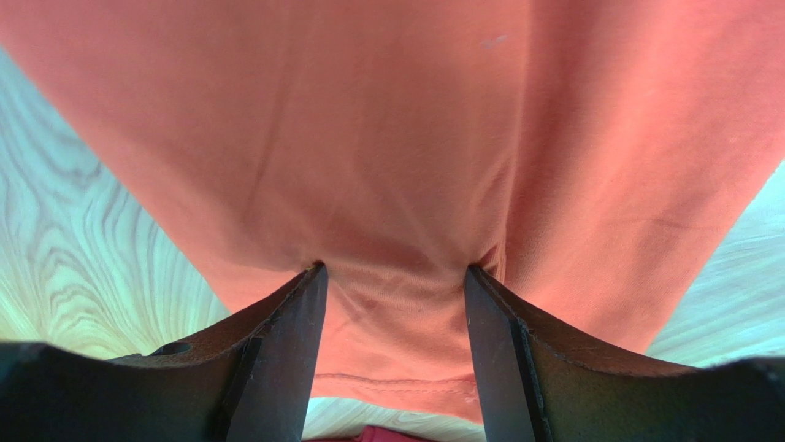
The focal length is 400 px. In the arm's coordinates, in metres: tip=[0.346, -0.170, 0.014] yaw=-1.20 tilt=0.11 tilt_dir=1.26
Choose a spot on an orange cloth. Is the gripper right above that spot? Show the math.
Orange cloth: at (402, 140)
Where the gripper would land: (396, 275)
Error right in the picture: about 0.001 m
Error up in the picture: about 0.058 m
Picture right, in the arm's axes = (cos(yaw), sin(yaw)) = (cos(-1.20), sin(-1.20)) = (0.362, -0.932)
Picture up, in the arm's axes = (-sin(yaw), cos(yaw)) = (0.932, 0.362)
Move = error right * picture right + error up * picture up = 0.001 * (0.362, -0.932) + 0.058 * (0.932, 0.362) = (0.054, 0.020) m
Target = tip + move = (0.346, -0.170) + (0.054, 0.020) = (0.400, -0.150) m
Distance to move = sqrt(0.054^2 + 0.020^2) = 0.058 m
Lined up (within 0.02 m)? 0.058 >= 0.02, so no
